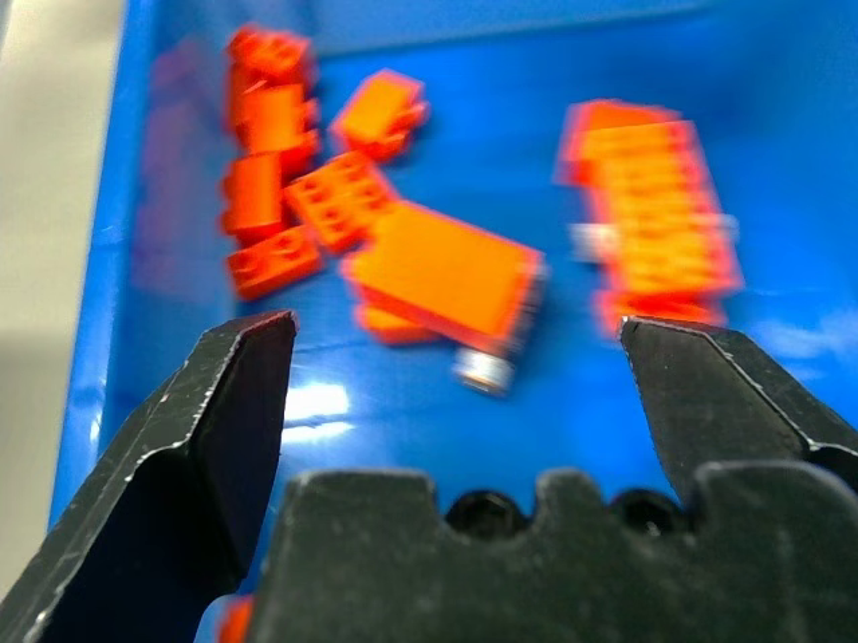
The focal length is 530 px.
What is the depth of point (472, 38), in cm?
22.8
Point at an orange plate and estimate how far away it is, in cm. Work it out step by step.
Position in the image: (436, 271)
Edges: (370, 243), (522, 306)
Size in the image = √((522 − 370)² + (306 − 243)²) = 165 px
Physical size ≈ 4.9 cm
Depth = focal length × physical size / size in the image = 530 × 4.9 / 165 = 15.7 cm
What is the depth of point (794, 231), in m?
0.178
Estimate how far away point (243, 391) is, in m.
0.070
